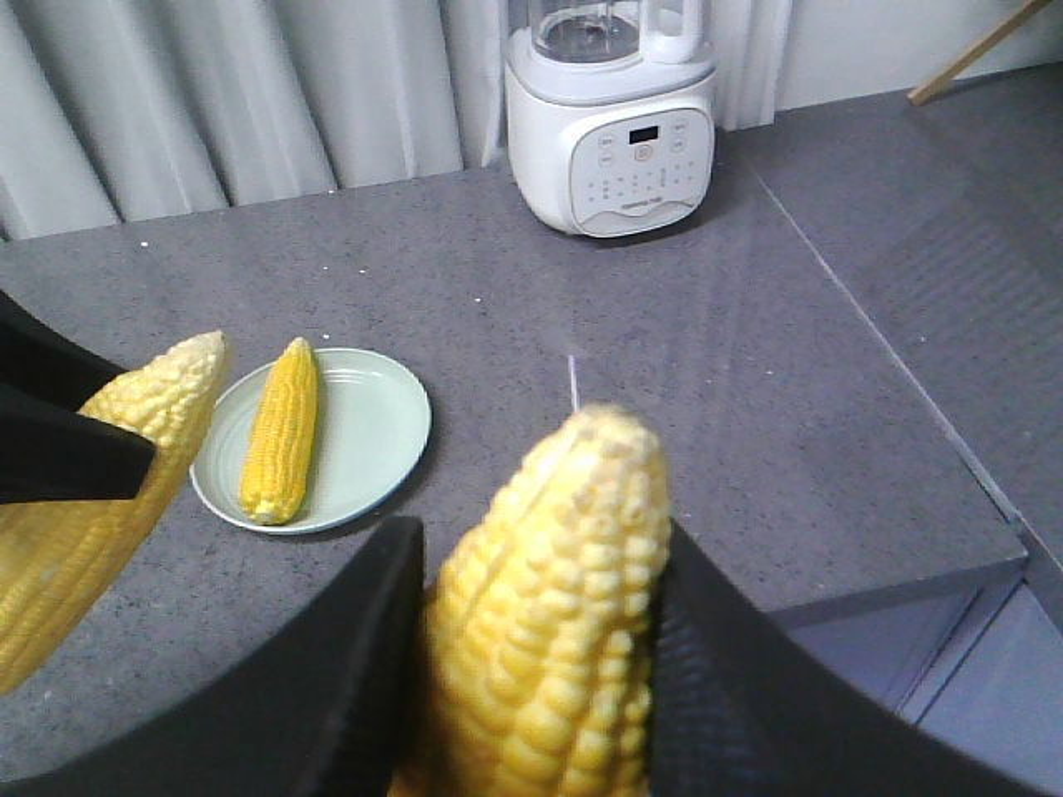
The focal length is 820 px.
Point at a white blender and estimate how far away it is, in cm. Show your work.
Position in the image: (612, 117)
Opposite edges: (507, 119), (715, 119)
Span in pixels = 715 - 507 = 208 px
Physical span ~ 21.3 cm
Distance from the camera = focal length * physical span / span in pixels = 820 * 21.3 / 208 = 84.0 cm
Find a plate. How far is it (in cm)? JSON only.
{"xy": [379, 437], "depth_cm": 69.2}
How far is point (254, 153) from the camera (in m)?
0.944
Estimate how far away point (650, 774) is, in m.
0.106
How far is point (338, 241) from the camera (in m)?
0.913
